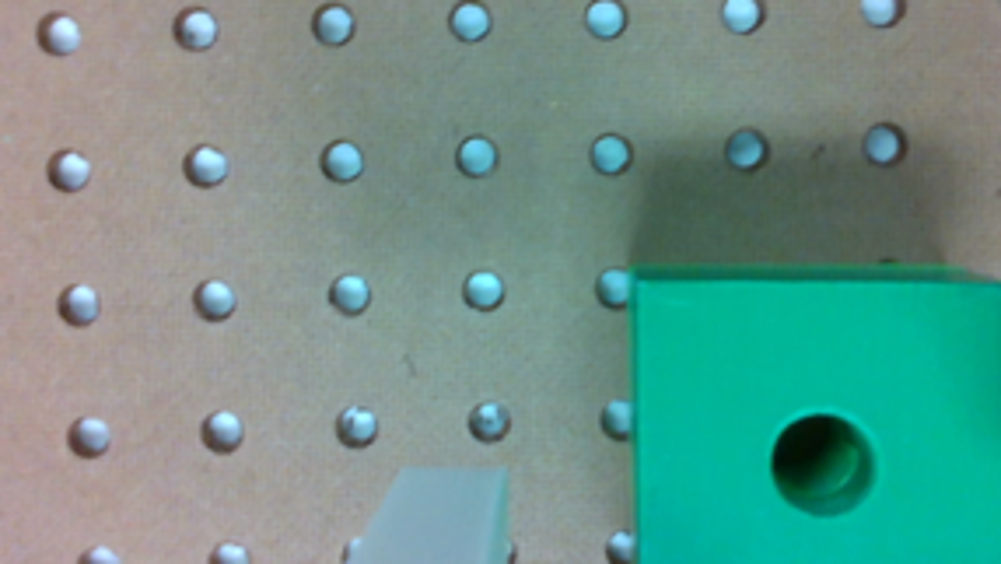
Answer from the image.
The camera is 20.1 centimetres above the work surface.
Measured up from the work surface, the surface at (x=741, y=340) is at 3.1 centimetres.
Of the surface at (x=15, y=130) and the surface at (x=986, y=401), the surface at (x=15, y=130) is lower.
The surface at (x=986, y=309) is 3.1 centimetres above the work surface.
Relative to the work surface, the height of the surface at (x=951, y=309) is 3.1 centimetres.
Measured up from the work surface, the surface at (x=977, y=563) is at 3.1 centimetres.
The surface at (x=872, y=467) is 2.9 centimetres above the work surface.
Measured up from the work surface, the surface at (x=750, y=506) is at 3.1 centimetres.
